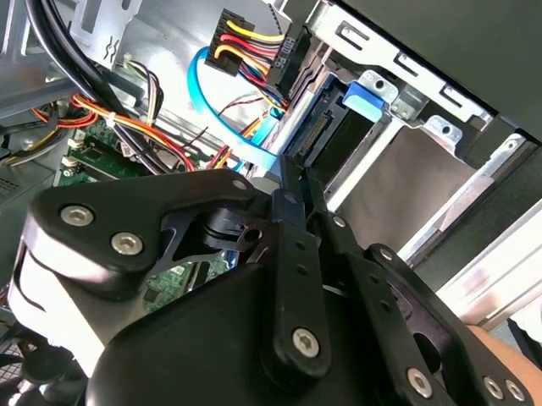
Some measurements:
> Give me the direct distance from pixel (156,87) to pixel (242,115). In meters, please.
0.085 m
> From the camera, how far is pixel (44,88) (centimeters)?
23.1 cm
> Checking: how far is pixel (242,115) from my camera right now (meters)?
0.307 m
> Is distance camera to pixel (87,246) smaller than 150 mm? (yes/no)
yes
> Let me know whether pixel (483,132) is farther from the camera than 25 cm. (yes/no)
no
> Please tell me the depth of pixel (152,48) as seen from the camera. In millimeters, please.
284 mm
